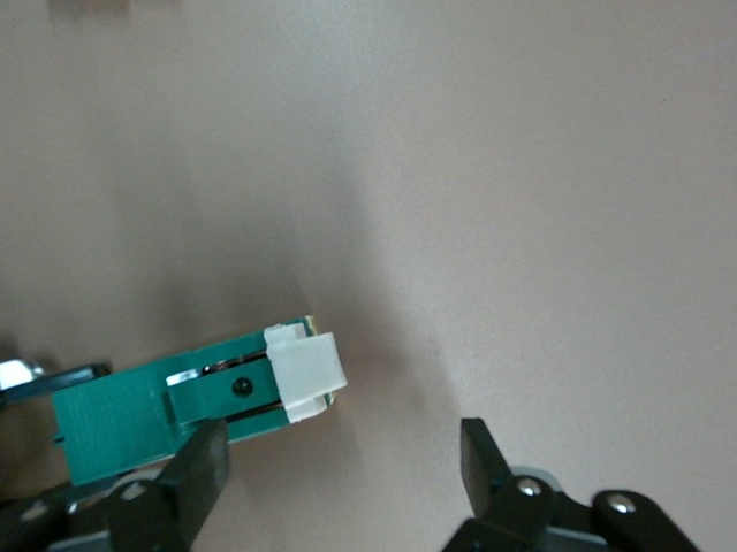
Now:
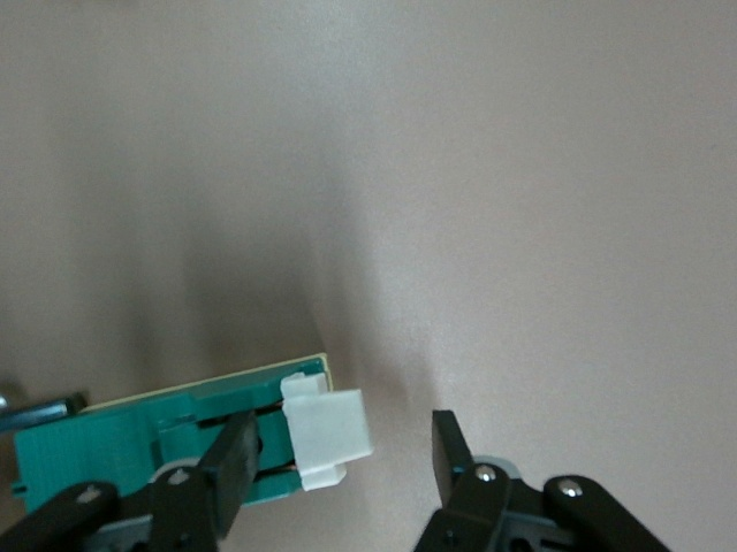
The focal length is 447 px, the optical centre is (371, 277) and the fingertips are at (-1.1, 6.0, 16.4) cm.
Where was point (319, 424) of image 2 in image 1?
[298, 364]
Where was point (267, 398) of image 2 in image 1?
[254, 346]
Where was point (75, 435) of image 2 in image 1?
[100, 393]
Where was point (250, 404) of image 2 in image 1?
[239, 351]
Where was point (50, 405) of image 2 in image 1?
[78, 370]
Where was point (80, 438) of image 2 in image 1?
[104, 395]
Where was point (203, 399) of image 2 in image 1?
[200, 351]
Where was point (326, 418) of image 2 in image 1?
[303, 358]
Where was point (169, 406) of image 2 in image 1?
[176, 363]
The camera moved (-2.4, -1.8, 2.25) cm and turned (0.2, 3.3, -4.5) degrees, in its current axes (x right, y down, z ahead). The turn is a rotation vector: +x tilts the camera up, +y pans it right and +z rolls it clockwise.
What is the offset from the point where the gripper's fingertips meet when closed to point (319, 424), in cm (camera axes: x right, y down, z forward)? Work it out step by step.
Same point in image 1: (298, 364)
Lens distortion: small
With the camera's turn undone = (298, 364) rotated by (-0.2, -3.3, 4.5) degrees = (264, 360)
Shift in y = 360 - 424 = -64 px
Pixels from centre = 360 - 277 = 83 px
Depth = (focal length · move down - pixels from centre · move ahead) / shift = (447 · (-1.8) - 83 · 2.25) / (-64) = (-804.6 - 186.75) / (-64) = -991.35 / (-64) = 15.5 cm
Right of the camera = (x - centre x) · depth / focal length = (319 - 371) · 15.5 / 447 = -1.8 cm
Down from the camera = (y - centre y) · depth / focal length = (424 - 277) · 15.5 / 447 = 5.1 cm
From the fingertips = (right, down, depth) - fingertips = (-1.8, 5.1, 15.5) - (-1.1, 6.0, 16.4) = (-0.7, -0.9, -0.9) cm
Would the fingertips close on that exact spot? yes
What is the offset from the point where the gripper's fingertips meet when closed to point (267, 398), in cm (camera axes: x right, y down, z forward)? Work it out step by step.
Same point in image 1: (254, 346)
Lens distortion: small
With the camera's turn undone = (254, 346) rotated by (-0.2, -3.3, 4.5) degrees = (221, 338)
Shift in y = 338 - 398 = -60 px
Pixels from centre = 338 - 277 = 61 px
Depth = (focal length · move down - pixels from centre · move ahead) / shift = (447 · (-1.8) - 61 · 2.25) / (-60) = (-804.6 - 137.25) / (-60) = -941.85 / (-60) = 15.7 cm
Right of the camera = (x - centre x) · depth / focal length = (267 - 371) · 15.7 / 447 = -3.7 cm
Down from the camera = (y - centre y) · depth / focal length = (398 - 277) · 15.7 / 447 = 4.2 cm
From the fingertips = (right, down, depth) - fingertips = (-3.7, 4.2, 15.7) - (-1.1, 6.0, 16.4) = (-2.6, -1.8, -0.7) cm
Would the fingertips close on that exact spot? no
